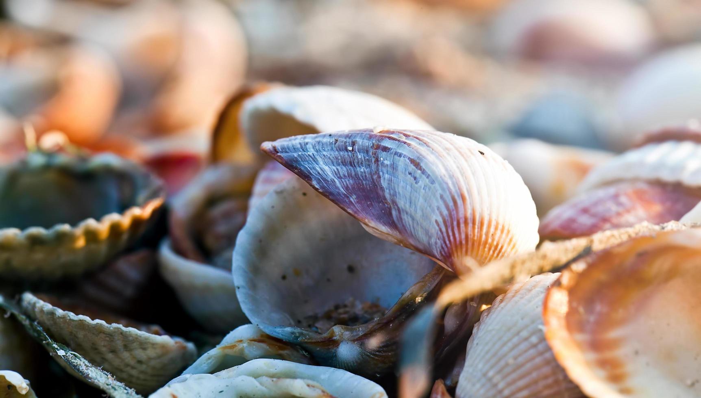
Give an estimate of the distance between the clam shell at x=419, y=191 and the spot at pixel x=345, y=170. Use centimeters.
-> 0.9 centimetres
What's the depth of the clam shell at x=419, y=191 in this frame?
1. 9.0 centimetres
2. 14.0 centimetres
-> 1. 9.0 centimetres
How far is the spot at pixel x=669, y=286 from me, looking through this camera?
1. 8.8 centimetres
2. 4.4 centimetres
-> 1. 8.8 centimetres
How far off is the spot at pixel x=345, y=170 from whoever took this picture?
1. 27.2 centimetres
2. 16.0 centimetres
3. 46.1 centimetres
4. 9.4 centimetres
-> 4. 9.4 centimetres
Please tell me the depth of the spot at pixel x=379, y=275 as seen from the camera.
1. 5.3 centimetres
2. 10.6 centimetres
-> 2. 10.6 centimetres
Could you check if the spot at pixel x=326, y=235 is closer to the camera than 6 centimetres?
1. No
2. Yes
-> 1. No
Measure the spot at pixel x=669, y=286 to the spot at pixel x=379, y=275, straight line.
1. 1.8 centimetres
2. 3.3 centimetres
3. 10.5 centimetres
4. 5.8 centimetres
-> 2. 3.3 centimetres
